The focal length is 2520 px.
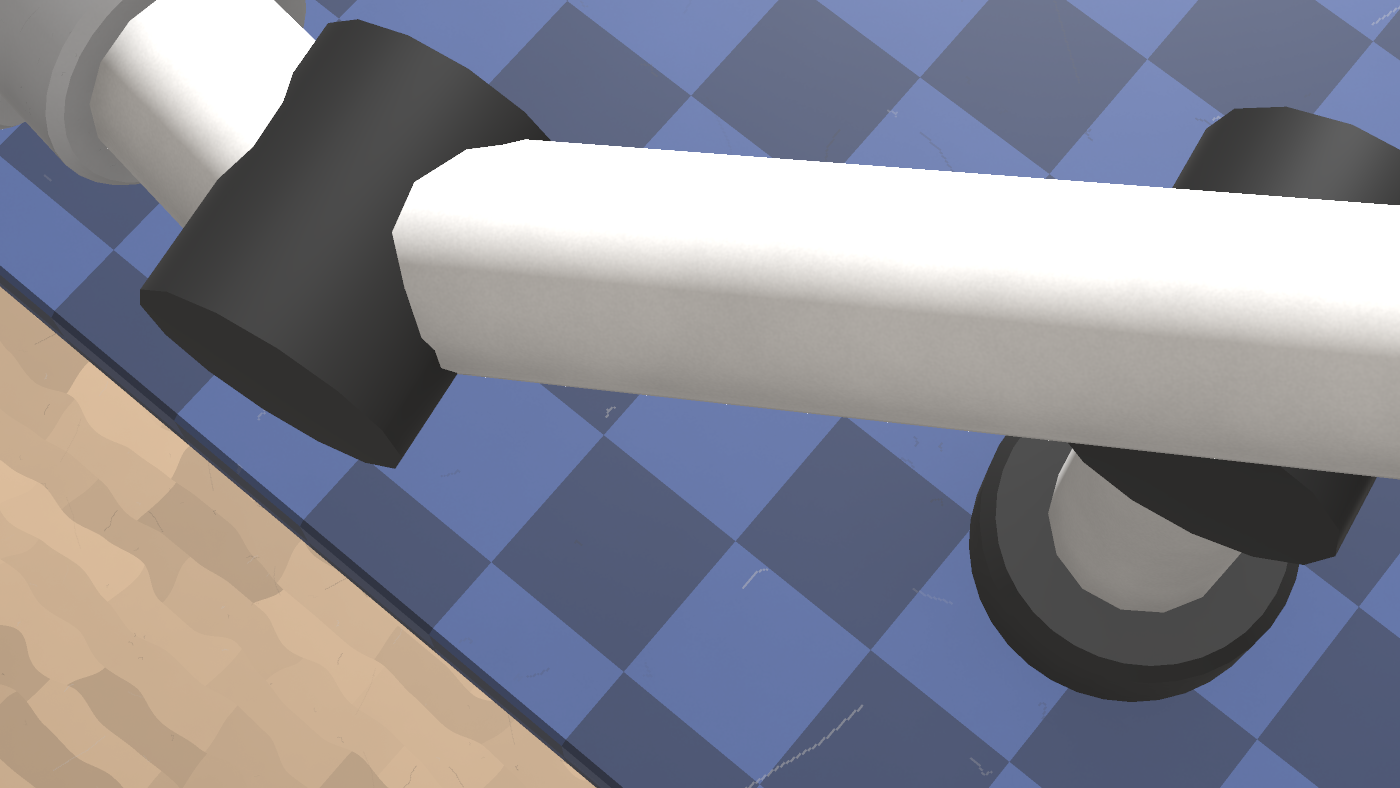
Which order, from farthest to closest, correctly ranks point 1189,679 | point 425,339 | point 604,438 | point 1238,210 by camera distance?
point 604,438 → point 1189,679 → point 425,339 → point 1238,210

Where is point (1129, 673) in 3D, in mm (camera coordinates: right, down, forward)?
(118, 77, 696)

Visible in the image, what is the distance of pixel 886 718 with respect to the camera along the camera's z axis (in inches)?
28.52

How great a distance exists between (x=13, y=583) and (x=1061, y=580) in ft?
3.45

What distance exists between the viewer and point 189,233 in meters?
0.55

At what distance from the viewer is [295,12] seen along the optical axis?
61.6 cm

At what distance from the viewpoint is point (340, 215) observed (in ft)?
1.77

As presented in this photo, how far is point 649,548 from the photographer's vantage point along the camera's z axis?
739 mm

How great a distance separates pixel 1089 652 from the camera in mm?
695

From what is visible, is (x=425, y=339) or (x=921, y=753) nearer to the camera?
(x=425, y=339)

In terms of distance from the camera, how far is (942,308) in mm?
499

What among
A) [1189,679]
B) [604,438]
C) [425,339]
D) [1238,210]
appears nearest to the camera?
[1238,210]

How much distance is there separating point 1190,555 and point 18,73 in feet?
1.02

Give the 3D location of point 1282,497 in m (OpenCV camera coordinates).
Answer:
(0.123, 0.022, 0.531)

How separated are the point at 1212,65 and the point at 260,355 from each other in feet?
1.20

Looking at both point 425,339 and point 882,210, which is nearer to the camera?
point 882,210

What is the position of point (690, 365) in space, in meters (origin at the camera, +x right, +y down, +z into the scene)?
(-0.002, -0.006, 0.525)

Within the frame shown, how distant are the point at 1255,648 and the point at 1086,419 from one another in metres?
0.26

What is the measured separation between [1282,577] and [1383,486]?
0.07m

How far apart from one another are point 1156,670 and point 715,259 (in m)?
0.24

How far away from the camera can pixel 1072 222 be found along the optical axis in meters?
0.50

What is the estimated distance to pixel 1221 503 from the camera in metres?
0.55
